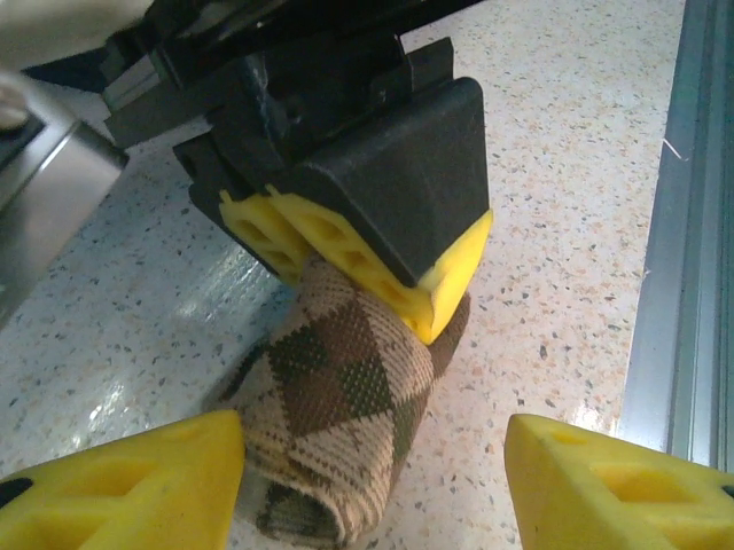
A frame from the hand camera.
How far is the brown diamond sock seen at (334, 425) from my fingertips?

0.9cm

